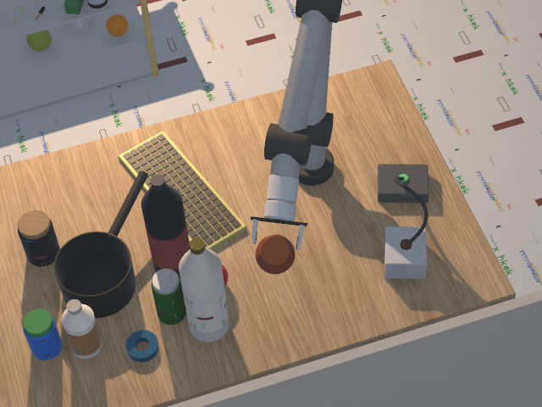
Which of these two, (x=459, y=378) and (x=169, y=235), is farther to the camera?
(x=169, y=235)

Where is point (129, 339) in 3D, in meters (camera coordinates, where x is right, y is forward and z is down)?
(-0.304, 2.624, 0.293)

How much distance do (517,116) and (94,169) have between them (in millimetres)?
1562

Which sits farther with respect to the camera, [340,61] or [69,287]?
[340,61]

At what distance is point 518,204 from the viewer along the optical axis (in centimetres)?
369.1

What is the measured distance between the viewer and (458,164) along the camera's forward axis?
3789mm

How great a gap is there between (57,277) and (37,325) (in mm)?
131

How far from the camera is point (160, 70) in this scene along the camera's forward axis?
4071mm

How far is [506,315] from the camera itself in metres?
2.231

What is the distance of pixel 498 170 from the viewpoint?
3.770m

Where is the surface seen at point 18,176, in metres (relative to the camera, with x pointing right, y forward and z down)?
(-0.607, 2.924, -0.064)

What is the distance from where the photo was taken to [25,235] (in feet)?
8.764

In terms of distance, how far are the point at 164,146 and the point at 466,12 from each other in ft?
5.339

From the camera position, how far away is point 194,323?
258.8 centimetres

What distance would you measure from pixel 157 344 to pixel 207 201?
39.2 centimetres

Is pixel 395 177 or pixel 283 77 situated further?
pixel 283 77

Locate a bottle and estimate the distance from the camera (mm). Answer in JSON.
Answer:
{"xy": [81, 330], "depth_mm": 2530}

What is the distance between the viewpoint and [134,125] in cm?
393.5
